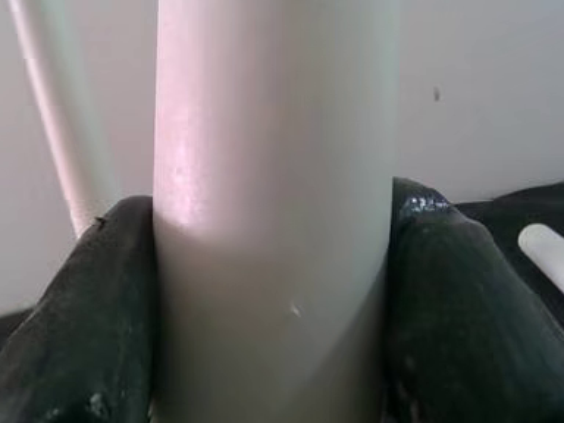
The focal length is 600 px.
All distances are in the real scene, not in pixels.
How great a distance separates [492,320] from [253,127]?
32mm

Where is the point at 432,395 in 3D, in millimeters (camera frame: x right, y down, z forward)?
(15, 19, 65)

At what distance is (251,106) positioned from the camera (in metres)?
0.068

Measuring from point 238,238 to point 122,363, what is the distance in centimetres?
1.9

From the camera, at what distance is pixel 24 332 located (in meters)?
0.062

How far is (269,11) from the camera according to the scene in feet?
0.218

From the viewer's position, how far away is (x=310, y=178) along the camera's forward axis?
2.72 inches

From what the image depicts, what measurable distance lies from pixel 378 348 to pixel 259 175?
2.7 centimetres

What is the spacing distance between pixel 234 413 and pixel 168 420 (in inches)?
0.42

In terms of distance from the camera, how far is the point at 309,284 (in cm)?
7.1

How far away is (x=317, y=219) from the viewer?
7.0cm

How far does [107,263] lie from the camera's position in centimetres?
6.9

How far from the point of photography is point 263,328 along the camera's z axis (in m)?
0.071

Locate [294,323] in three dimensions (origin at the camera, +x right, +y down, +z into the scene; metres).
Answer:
(0.001, 0.013, 0.071)

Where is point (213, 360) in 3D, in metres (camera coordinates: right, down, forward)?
(-0.008, 0.018, 0.073)

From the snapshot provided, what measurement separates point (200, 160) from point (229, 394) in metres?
0.029

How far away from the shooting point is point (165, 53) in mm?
75
